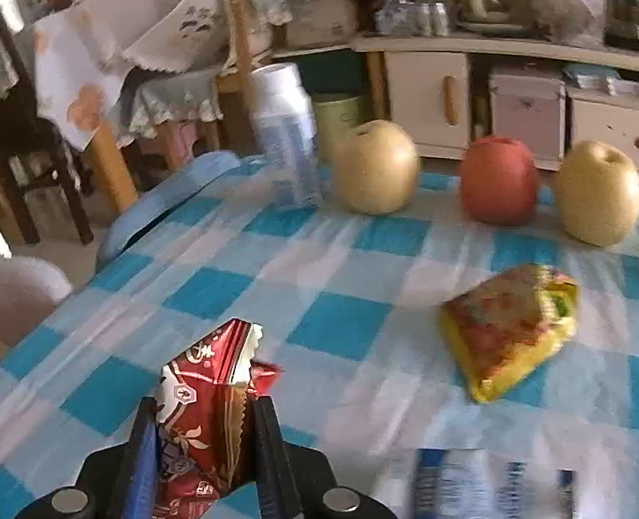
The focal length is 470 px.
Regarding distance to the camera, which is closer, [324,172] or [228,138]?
[324,172]

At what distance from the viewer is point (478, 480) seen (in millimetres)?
180

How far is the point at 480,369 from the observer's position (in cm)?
24.8

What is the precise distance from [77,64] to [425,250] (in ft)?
4.042

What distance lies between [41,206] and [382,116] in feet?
4.378

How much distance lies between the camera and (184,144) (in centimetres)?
175.4

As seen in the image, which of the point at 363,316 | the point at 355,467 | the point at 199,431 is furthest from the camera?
the point at 363,316

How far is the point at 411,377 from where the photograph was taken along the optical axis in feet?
0.853

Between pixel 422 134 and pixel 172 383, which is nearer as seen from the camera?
pixel 172 383

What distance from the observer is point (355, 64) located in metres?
1.391

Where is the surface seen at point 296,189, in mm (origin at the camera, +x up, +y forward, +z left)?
(65, 433, 20)

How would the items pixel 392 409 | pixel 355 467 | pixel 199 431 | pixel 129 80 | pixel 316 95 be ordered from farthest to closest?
pixel 316 95
pixel 129 80
pixel 392 409
pixel 355 467
pixel 199 431

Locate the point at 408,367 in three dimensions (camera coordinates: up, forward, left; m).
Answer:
(-0.062, 0.265, -0.054)

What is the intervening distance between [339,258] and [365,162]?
8.5 centimetres

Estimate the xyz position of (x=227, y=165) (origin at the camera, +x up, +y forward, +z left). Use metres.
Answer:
(0.120, 0.573, 0.112)

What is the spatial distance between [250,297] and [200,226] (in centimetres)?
13.9

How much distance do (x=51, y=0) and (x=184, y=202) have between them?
231.7 cm

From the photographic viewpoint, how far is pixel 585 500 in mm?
177

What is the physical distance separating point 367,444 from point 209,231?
0.904ft

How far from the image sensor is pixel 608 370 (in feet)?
0.779

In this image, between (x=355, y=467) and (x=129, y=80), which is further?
(x=129, y=80)

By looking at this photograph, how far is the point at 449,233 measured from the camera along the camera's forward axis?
37.6 cm

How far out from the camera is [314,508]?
74 millimetres
